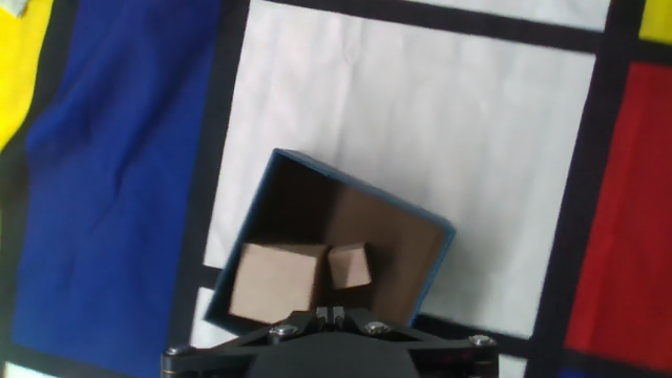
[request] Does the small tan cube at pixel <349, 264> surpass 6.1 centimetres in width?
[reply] no
